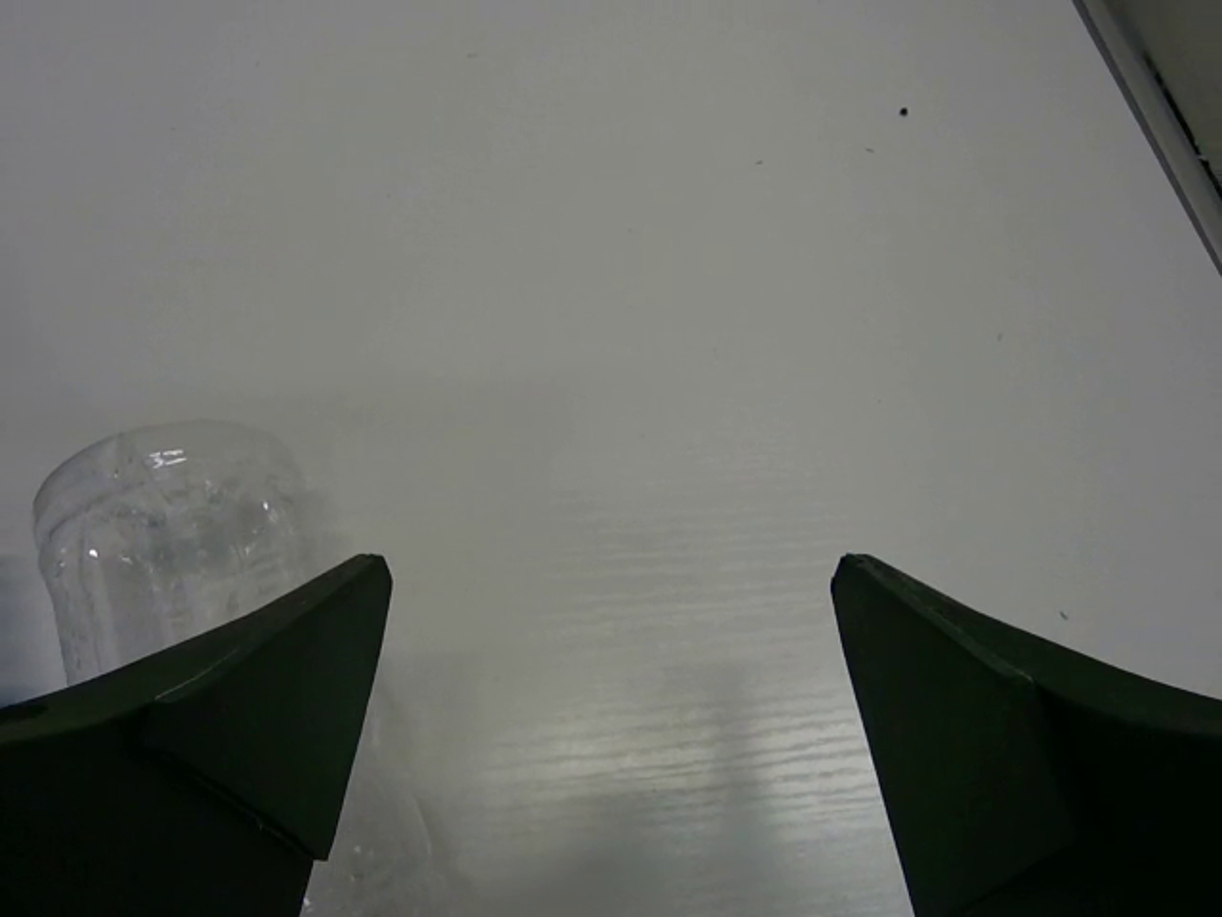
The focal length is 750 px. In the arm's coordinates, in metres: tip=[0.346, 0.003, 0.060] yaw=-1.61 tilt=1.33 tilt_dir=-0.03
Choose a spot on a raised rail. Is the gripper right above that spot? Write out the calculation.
Raised rail: at (1156, 106)
Where the gripper would land: (616, 664)
Offset right in the image ≈ 0.249 m
Offset up in the image ≈ 0.257 m
Image right, in the arm's axes = (cos(yaw), sin(yaw)) = (cos(-1.61), sin(-1.61)) = (-0.039, -0.999)
Image up, in the arm's axes = (-sin(yaw), cos(yaw)) = (0.999, -0.039)
Move = offset right × image right + offset up × image up = 0.249 × (-0.039, -0.999) + 0.257 × (0.999, -0.039) = (0.247, -0.259) m
New position = tip + move = (0.346, 0.003) + (0.247, -0.259) = (0.593, -0.256) m
Distance to move = √(0.247² + (-0.259)²) = 0.358 m
Lined up (within 0.02 m)? 0.358 ≥ 0.02, so no
